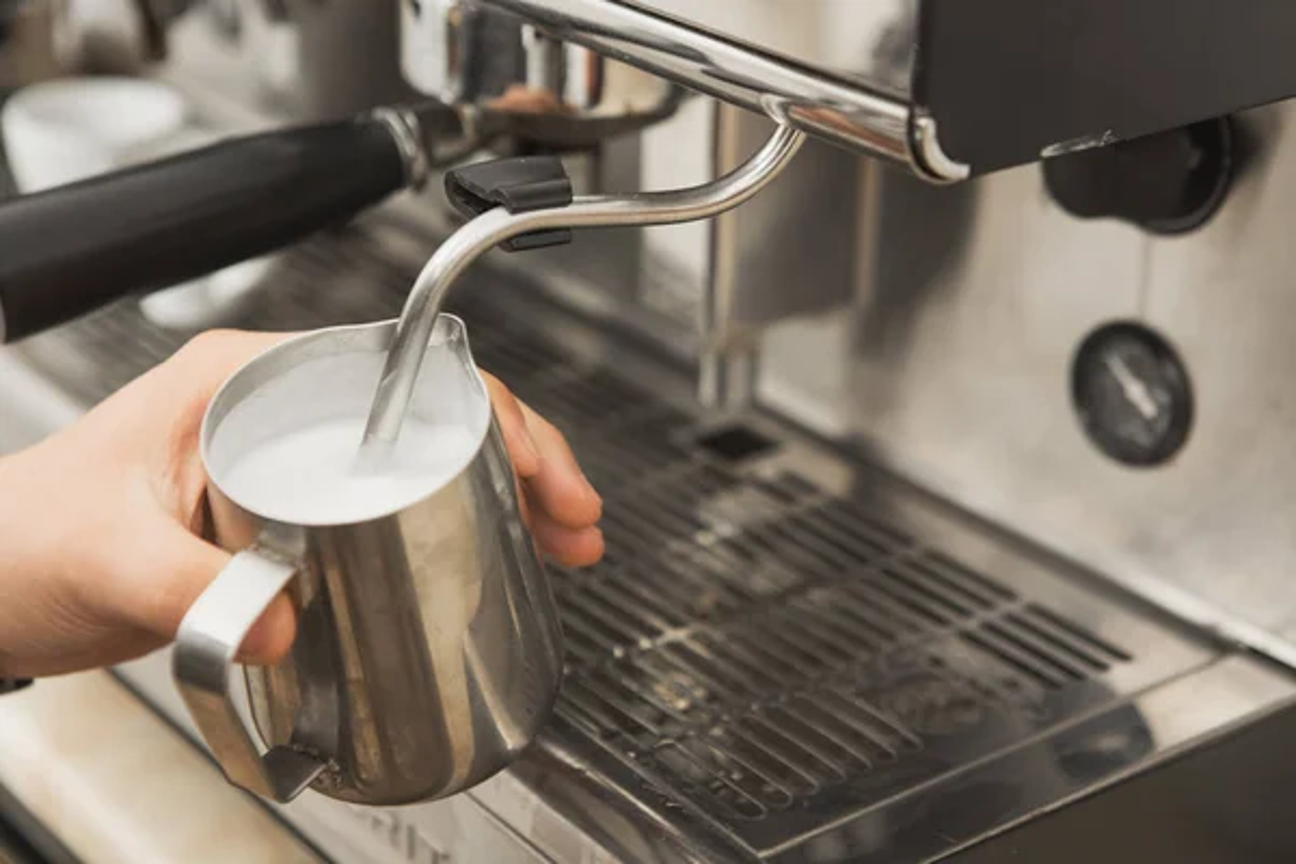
Farther one, the round gauge dial at (1132, 394) or the milk pitcher handle at (217, 668)?
the round gauge dial
Depth comparison between the spot at pixel (629, 435) and the metal milk pitcher at (372, 605): which is farther?
the spot at pixel (629, 435)
Depth to the steam wand at (543, 225), please. [centimeters] Round it.
roughly 85 centimeters
Let me know the depth of the spot at pixel (875, 37). [centimeters] Round it.
roughly 84 centimeters
What's the distance from my viewpoint to the spot at pixel (1230, 3) in centimeters? Round it.
roughly 88 centimeters
How far back from the lens is the spot at pixel (819, 411) in centimeters? Round it.
roughly 130 centimeters
